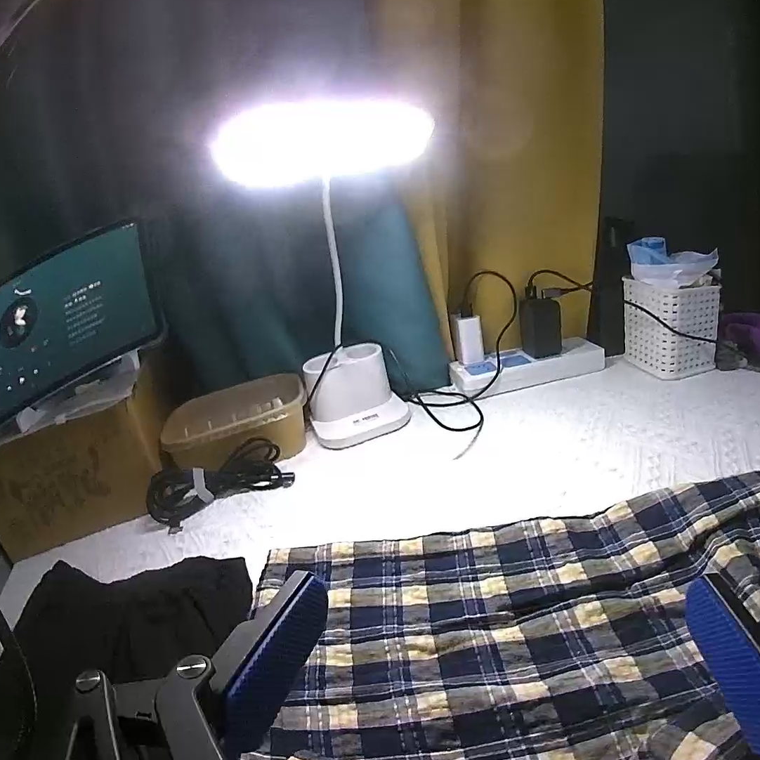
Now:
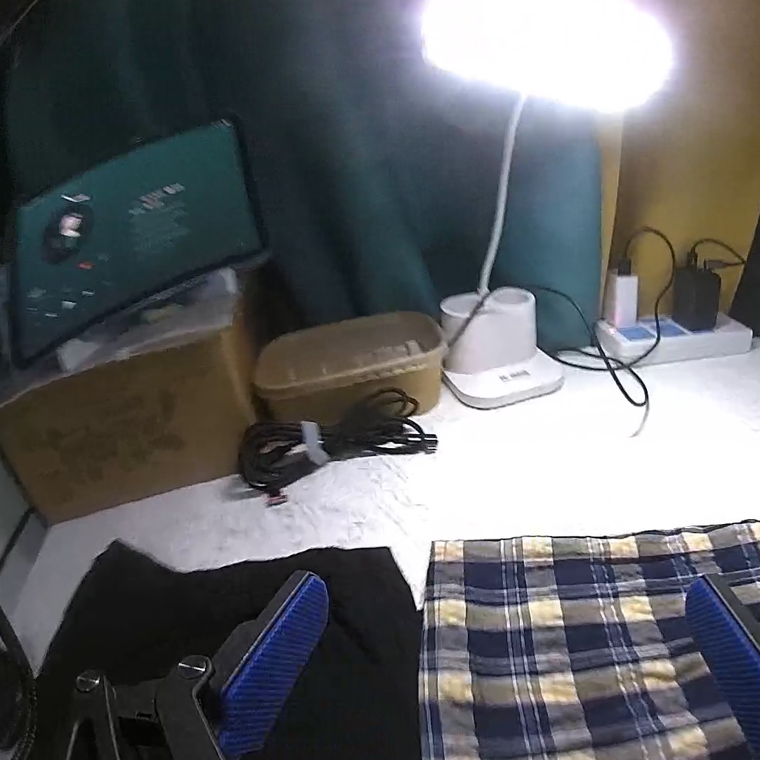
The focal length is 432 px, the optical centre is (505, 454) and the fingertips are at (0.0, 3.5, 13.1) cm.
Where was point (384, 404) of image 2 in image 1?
[253, 450]
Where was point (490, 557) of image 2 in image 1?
[307, 559]
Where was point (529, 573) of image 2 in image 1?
[334, 570]
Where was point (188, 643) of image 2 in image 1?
[121, 640]
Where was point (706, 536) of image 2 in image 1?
[492, 534]
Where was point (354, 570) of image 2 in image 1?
[211, 571]
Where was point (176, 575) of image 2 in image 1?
[102, 586]
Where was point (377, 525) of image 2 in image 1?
[239, 542]
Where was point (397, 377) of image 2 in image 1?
[262, 427]
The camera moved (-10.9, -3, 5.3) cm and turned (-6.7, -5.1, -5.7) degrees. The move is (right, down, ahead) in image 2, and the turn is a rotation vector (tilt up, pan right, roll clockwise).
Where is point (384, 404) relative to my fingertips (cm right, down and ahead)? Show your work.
Same point in image 1: (253, 450)
Lens distortion: too large to triangulate
Depth ≈ 32.5 cm
Right of the camera ≈ -9.4 cm
Down from the camera ≈ -3.8 cm
From the fingertips = (right, down, depth) − fingertips = (-9.4, -3.8, 32.5) − (0.0, 3.5, 13.1) = (-9.4, -7.3, 19.4) cm
Between the fingers? no
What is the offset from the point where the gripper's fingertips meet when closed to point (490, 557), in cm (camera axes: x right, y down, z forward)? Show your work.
Same point in image 1: (307, 559)
Lens distortion: too large to triangulate
Depth ≈ 23.9 cm
Right of the camera = (x − centre x) × depth / focal length = (490 − 505) × 23.9 / 432 = -0.8 cm
Down from the camera = (y − centre y) × depth / focal length = (557 − 454) × 23.9 / 432 = 5.7 cm
From the fingertips = (right, down, depth) − fingertips = (-0.8, 5.7, 23.9) − (0.0, 3.5, 13.1) = (-0.8, 2.2, 10.8) cm
Between the fingers? no
